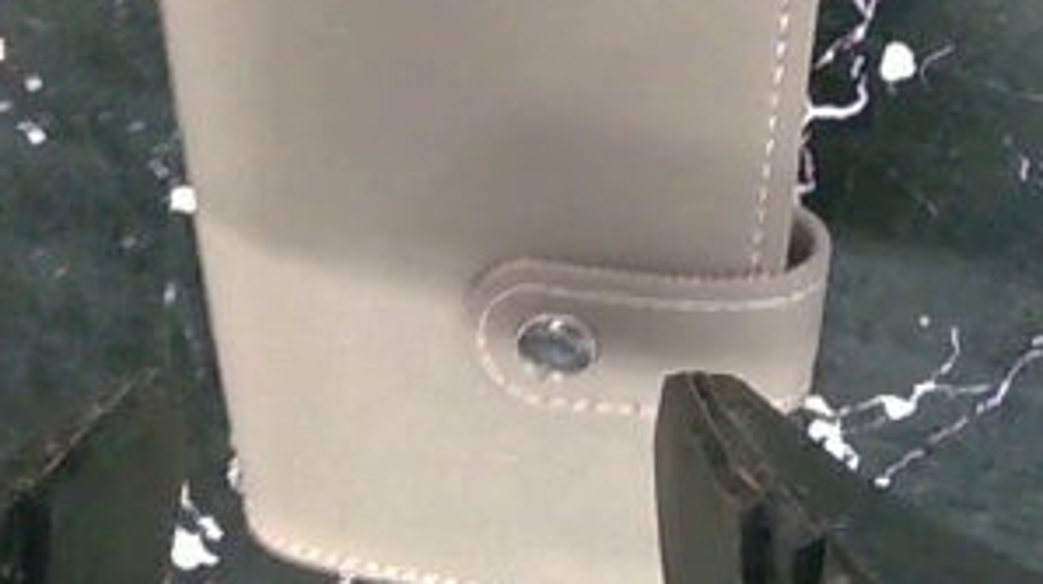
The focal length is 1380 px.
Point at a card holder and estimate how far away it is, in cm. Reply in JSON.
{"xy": [495, 85], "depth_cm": 15.2}
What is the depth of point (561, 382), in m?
0.171
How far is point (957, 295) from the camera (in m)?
0.175
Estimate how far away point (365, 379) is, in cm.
18.1
